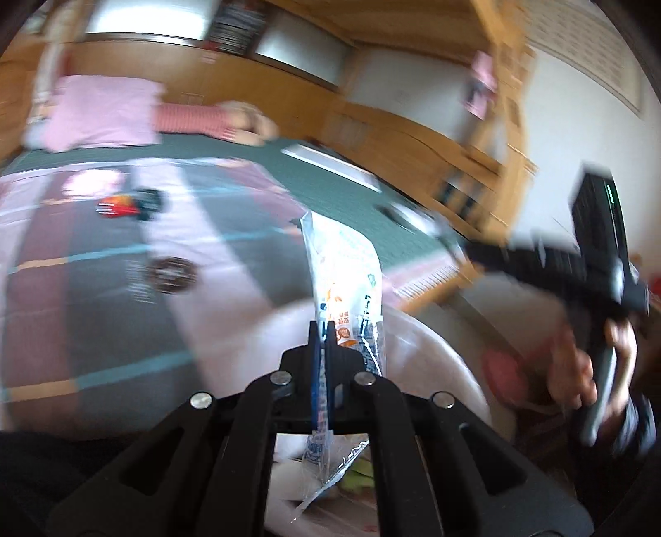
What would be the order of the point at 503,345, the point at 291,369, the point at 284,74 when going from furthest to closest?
the point at 284,74
the point at 503,345
the point at 291,369

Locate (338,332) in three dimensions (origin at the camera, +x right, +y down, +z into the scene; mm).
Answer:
(10, 35, 130)

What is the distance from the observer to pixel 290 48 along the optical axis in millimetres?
1234

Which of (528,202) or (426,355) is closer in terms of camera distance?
(426,355)

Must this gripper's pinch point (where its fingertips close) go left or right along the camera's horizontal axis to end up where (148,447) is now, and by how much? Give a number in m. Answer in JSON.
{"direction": "left", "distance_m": 0.045}

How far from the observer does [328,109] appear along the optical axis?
1.716 meters

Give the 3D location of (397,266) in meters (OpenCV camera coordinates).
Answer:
(0.195, 0.002, 0.624)

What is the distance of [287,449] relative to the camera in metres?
0.214

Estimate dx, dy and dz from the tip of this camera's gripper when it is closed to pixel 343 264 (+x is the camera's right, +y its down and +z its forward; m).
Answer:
(0.013, -0.035, 0.012)

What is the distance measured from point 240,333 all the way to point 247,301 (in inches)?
2.19

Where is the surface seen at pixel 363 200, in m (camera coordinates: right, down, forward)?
(0.175, -0.266, 1.001)

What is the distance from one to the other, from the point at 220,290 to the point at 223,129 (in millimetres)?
1019

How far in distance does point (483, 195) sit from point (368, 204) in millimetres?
675

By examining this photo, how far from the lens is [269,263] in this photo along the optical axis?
1.403 ft

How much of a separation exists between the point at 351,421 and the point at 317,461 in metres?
0.076

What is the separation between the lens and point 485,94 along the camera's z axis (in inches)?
25.19

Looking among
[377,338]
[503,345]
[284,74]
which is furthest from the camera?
[284,74]

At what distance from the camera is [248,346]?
21.1cm

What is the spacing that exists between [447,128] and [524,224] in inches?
27.48

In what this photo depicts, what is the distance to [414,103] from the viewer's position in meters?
1.301

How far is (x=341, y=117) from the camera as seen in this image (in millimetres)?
1695

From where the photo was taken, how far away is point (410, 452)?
0.151 ft

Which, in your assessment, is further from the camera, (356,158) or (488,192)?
(356,158)

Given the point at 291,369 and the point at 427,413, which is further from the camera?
the point at 291,369

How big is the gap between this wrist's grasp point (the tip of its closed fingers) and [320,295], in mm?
20

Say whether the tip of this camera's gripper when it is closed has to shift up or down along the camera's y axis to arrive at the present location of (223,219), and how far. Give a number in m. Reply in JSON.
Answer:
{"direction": "up", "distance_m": 0.127}

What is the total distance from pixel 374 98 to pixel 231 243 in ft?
5.438
